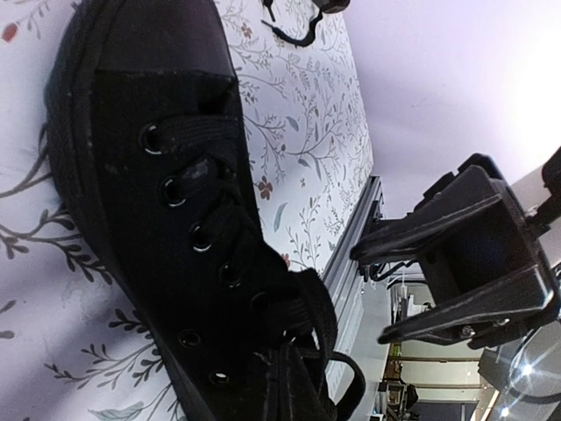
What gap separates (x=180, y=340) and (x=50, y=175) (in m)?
0.072

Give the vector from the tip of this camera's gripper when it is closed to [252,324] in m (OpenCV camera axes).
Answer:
(-0.009, -0.011, 0.004)

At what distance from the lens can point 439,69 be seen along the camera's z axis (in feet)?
1.736

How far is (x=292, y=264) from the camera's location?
246mm

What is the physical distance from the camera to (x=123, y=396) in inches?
3.84

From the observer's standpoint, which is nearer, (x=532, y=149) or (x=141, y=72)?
(x=141, y=72)

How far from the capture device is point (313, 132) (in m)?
0.309

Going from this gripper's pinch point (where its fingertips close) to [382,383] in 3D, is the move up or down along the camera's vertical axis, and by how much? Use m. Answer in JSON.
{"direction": "down", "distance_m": 0.436}

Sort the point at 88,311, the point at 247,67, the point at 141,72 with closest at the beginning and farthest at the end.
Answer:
1. the point at 141,72
2. the point at 88,311
3. the point at 247,67

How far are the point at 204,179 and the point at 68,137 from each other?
0.043 meters

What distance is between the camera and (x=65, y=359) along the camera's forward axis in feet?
0.260

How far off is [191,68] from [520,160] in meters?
0.760

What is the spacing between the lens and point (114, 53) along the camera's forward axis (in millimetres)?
67

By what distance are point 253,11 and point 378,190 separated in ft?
1.691

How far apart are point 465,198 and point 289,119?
17.6 centimetres

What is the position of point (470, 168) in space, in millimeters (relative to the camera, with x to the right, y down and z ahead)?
(94, -18, 125)

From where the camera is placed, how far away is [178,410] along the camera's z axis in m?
0.122

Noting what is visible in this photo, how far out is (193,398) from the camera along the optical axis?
0.378 feet

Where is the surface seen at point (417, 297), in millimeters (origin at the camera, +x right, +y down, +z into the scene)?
(662, 433, 1268)

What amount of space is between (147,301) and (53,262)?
0.038 meters

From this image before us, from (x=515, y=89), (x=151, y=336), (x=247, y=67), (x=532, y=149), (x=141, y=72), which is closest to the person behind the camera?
(x=141, y=72)

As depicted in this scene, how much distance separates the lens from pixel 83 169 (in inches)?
2.79

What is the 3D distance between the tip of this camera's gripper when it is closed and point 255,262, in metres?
0.034

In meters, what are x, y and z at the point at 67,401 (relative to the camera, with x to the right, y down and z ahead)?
(-0.078, 0.072, 0.075)

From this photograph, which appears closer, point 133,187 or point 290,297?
point 133,187

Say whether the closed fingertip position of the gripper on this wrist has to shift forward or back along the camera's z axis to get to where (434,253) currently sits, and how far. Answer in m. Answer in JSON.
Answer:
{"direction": "forward", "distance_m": 0.063}
